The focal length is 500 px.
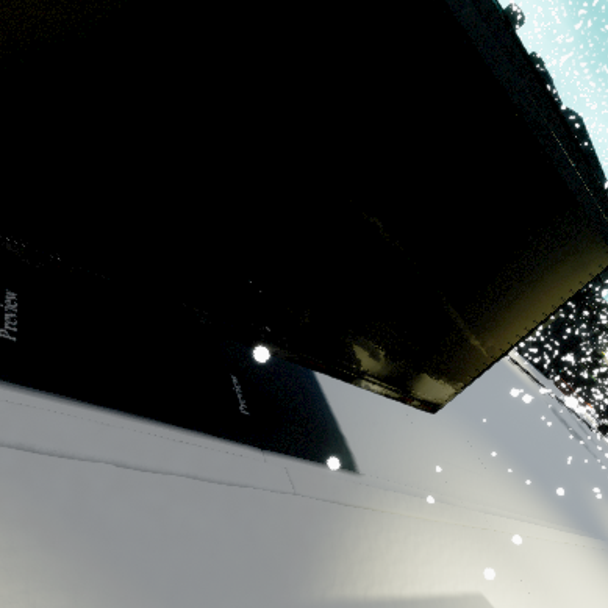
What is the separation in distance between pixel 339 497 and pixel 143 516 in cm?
253

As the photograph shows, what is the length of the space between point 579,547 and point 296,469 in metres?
10.3

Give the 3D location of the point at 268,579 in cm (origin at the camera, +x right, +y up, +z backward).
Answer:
(-28, -220, -371)

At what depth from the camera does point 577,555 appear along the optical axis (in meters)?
10.8

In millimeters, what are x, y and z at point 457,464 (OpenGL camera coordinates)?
(3259, -3436, -10053)

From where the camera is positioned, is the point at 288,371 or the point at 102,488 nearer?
the point at 102,488

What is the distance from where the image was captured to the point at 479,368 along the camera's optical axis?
228 inches

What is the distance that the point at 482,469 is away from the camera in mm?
11136

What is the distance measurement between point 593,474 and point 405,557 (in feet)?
85.1

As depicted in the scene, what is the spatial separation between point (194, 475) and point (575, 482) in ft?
68.6

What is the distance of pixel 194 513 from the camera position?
12.2ft

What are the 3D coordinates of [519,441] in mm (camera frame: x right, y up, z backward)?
(7703, -4941, -16923)

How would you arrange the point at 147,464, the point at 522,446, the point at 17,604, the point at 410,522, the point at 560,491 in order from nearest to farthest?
the point at 17,604 < the point at 147,464 < the point at 410,522 < the point at 560,491 < the point at 522,446

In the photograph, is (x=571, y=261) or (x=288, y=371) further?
(x=288, y=371)

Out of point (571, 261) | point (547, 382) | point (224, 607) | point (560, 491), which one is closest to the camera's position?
point (224, 607)

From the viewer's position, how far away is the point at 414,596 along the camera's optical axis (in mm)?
4931

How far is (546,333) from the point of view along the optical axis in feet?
142

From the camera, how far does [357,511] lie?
212 inches

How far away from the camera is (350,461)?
6.76 metres

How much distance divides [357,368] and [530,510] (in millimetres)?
9563

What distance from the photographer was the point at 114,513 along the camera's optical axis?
10.6 feet

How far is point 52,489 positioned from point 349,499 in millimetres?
3308

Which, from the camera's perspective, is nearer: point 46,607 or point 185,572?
point 46,607
